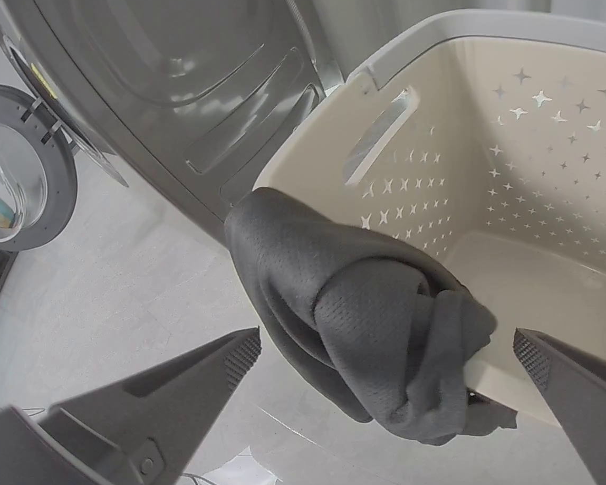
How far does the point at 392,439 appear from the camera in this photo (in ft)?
1.106

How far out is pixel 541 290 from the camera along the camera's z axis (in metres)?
0.300

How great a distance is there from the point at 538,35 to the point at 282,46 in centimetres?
41.8

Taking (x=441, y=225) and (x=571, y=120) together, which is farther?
(x=441, y=225)

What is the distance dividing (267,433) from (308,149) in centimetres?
46.4

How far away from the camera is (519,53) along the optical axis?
14.8 cm

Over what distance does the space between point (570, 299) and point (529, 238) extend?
0.112m

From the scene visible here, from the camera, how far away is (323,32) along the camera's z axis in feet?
1.786

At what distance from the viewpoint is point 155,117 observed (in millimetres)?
323

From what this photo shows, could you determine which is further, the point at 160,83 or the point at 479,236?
the point at 479,236

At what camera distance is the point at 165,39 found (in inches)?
11.38

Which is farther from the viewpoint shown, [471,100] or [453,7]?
[453,7]

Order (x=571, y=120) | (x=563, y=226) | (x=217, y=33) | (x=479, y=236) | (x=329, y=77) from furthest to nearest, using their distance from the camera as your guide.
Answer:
1. (x=329, y=77)
2. (x=479, y=236)
3. (x=217, y=33)
4. (x=563, y=226)
5. (x=571, y=120)

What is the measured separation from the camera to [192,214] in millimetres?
411

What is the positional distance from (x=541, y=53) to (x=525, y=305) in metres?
0.332

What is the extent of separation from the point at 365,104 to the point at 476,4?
50.0 centimetres

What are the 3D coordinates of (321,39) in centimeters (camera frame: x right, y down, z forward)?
(1.9, -47.3, 54.4)

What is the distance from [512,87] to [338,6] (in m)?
0.516

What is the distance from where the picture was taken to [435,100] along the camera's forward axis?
0.214 m

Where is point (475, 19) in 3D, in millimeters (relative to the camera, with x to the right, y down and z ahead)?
(138, -191, 153)

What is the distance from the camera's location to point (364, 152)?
0.204m

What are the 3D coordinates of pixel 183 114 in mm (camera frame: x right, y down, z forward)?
(-171, -165, 349)

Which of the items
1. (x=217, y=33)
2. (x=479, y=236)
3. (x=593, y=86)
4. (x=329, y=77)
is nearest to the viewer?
(x=593, y=86)
